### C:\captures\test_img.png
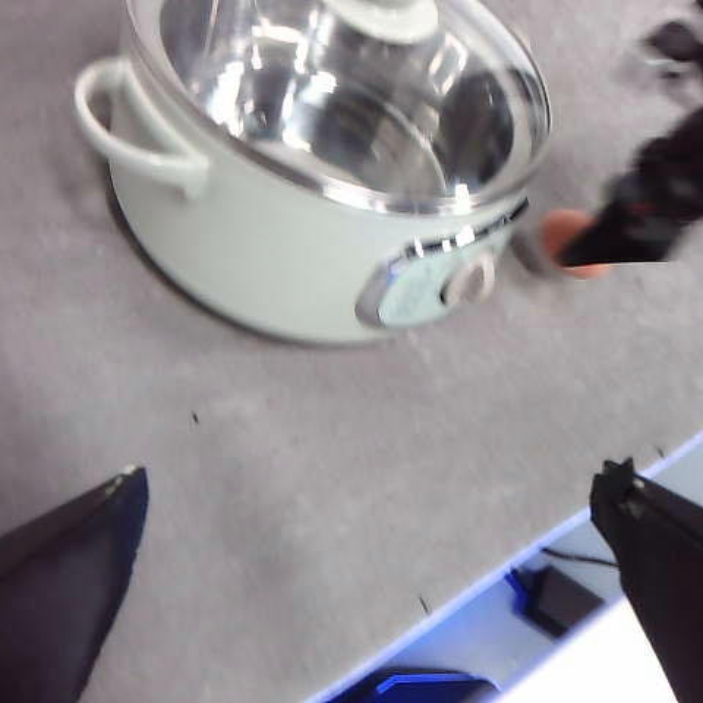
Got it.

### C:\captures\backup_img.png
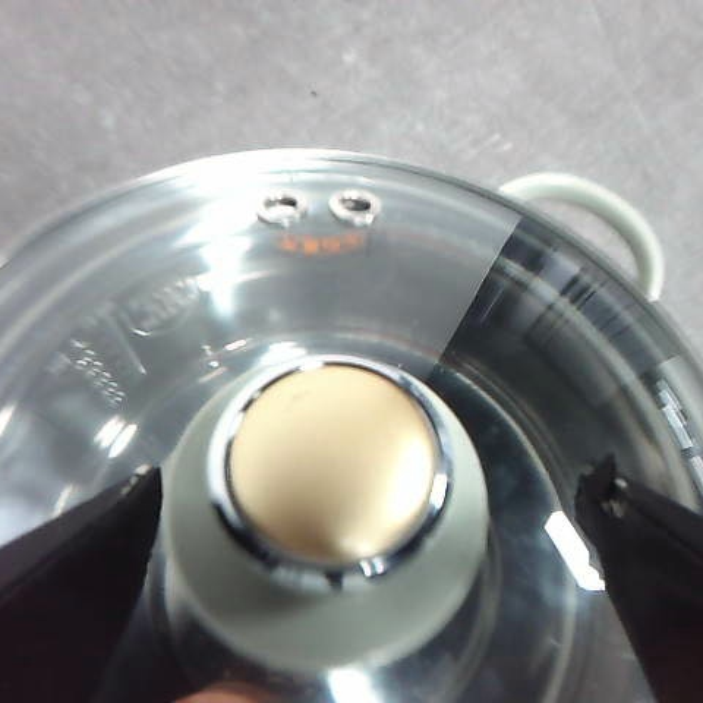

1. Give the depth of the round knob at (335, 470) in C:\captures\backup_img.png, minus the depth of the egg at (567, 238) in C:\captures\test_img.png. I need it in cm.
-36.6 centimeters
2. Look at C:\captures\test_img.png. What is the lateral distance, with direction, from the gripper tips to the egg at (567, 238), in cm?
right 14.2 centimeters
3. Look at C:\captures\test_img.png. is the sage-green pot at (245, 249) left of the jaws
yes
